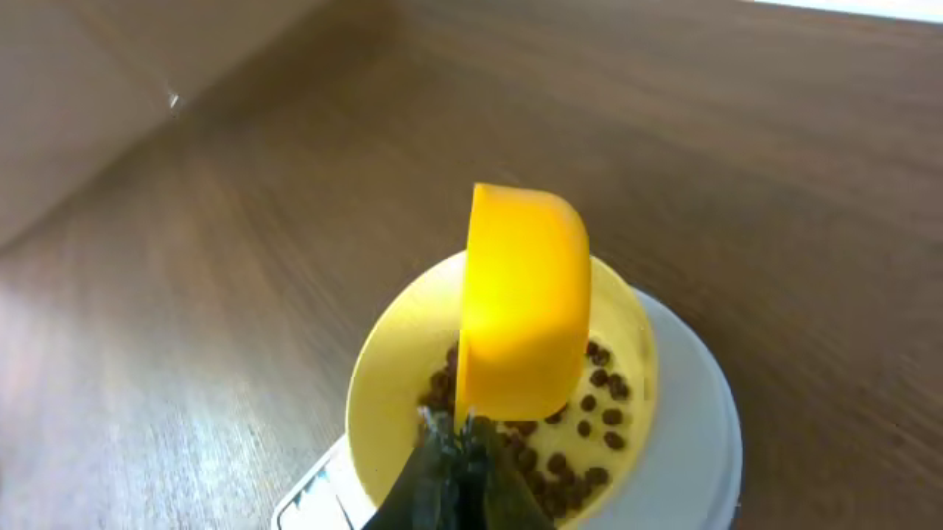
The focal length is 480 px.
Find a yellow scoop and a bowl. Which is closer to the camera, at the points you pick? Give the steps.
Yellow scoop: pixel (525, 292), depth ~ 10.6 cm
Bowl: pixel (414, 333), depth ~ 21.9 cm
Comparison: 10.6 < 21.9
Answer: yellow scoop
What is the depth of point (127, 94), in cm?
71.9
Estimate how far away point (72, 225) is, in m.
0.66
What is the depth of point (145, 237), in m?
0.55
